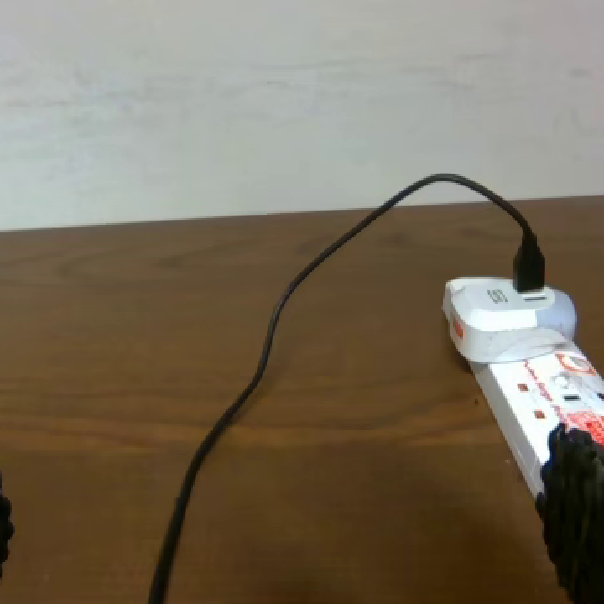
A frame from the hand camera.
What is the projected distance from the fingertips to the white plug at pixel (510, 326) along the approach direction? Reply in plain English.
That'd be 0.211 meters.

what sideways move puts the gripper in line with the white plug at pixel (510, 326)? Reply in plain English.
Probably 0.144 meters to the right.

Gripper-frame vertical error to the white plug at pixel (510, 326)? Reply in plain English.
You'd move 0.075 meters down.

